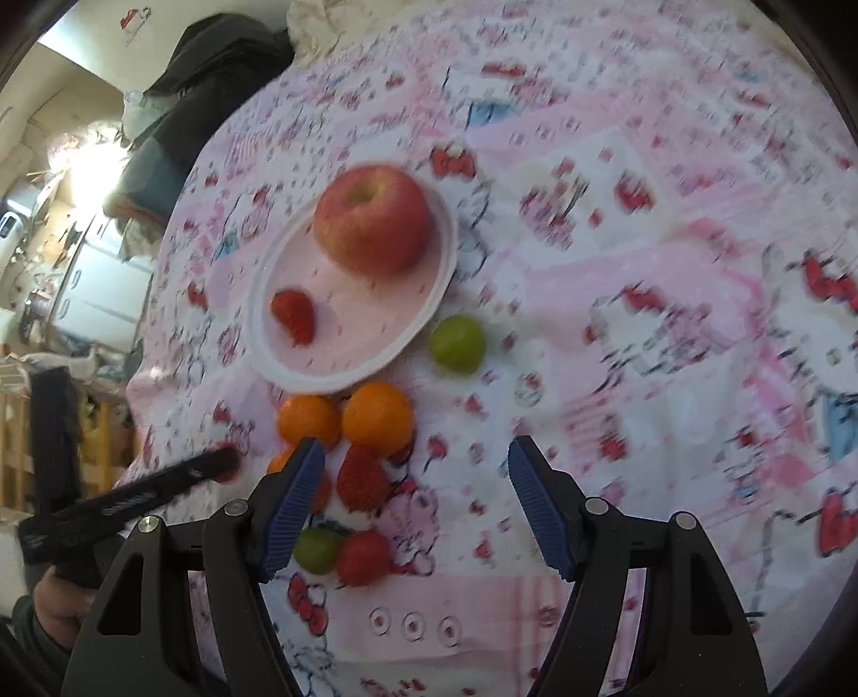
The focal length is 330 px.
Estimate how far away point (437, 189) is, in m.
0.225
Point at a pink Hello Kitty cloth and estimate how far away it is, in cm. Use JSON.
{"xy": [648, 182], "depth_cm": 15.2}
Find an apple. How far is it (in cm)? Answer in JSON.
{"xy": [374, 223], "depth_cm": 18.9}
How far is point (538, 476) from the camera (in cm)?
8.2
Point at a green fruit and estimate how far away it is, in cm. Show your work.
Location: (457, 347)
Opposite edges: (447, 367), (471, 317)
Span in the image = sqrt((471 - 447)**2 + (367 - 317)**2) = 55 px
Real span ~ 3.1 cm
Depth = focal length * real span / span in the image = 330 * 3.1 / 55 = 18.6 cm
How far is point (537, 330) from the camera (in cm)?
17.1
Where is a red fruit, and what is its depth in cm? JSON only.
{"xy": [293, 311], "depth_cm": 24.3}
